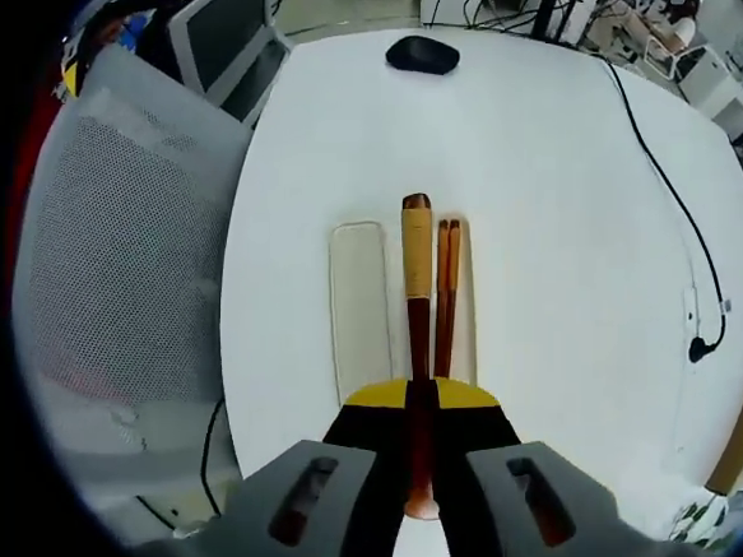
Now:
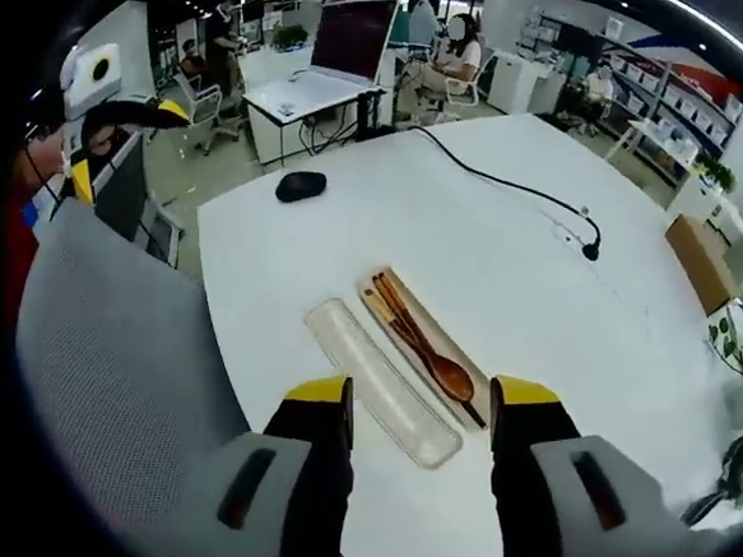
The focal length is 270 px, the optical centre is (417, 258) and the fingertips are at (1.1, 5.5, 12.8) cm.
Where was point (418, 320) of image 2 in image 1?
[460, 318]
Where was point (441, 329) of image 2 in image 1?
[473, 351]
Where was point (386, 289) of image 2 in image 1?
[448, 250]
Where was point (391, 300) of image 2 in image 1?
[445, 269]
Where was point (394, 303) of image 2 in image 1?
[445, 276]
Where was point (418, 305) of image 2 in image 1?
[471, 296]
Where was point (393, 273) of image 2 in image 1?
[467, 231]
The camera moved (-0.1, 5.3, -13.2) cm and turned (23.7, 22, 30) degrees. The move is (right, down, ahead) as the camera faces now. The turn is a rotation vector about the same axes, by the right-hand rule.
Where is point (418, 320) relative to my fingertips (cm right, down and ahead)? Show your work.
Same point in image 1: (460, 318)
Lens distortion: small
With the camera's turn undone = (460, 318) rotated by (-23.7, -22, -30) degrees = (419, 441)
Disparity in y = 441 − 320 = 121 px
Pixels from centre = 441 − 258 = 183 px
Depth = (focal length × move down − pixels from centre × move ahead) ÷ disparity = (270 × 5.3 − 183 × (-13.2)) ÷ 121 = (1431 − (-2415.6)) ÷ 121 = 3846.6 ÷ 121 = 31.8 cm
Right of the camera = (x − centre x) × depth ÷ focal length = (418 − 417) × 31.8 ÷ 270 = 0.1 cm
Down from the camera = (y − centre y) × depth ÷ focal length = (320 − 258) × 31.8 ÷ 270 = 7.3 cm
From the fingertips = (right, down, depth) − fingertips = (0.1, 7.3, 31.8) − (1.1, 5.5, 12.8) = (-1.0, 1.8, 19.0) cm
Between the fingers? no
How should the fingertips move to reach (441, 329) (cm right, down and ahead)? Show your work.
Same point in image 1: (473, 351)
Lens distortion: small
With the camera's turn undone = (473, 351) rotated by (-23.7, -22, -30) degrees = (452, 468)
Disparity in y = 468 − 329 = 139 px
Pixels from centre = 468 − 258 = 210 px
Depth = (focal length × move down − pixels from centre × move ahead) ÷ disparity = (270 × 5.3 − 210 × (-13.2)) ÷ 139 = (1431 − (-2772)) ÷ 139 = 4203 ÷ 139 = 30.2 cm
Right of the camera ≈ 2.8 cm
Down from the camera ≈ 8.1 cm
From the fingertips = (right, down, depth) − fingertips = (2.8, 8.1, 30.2) − (1.1, 5.5, 12.8) = (1.7, 2.6, 17.4) cm
Between the fingers? no
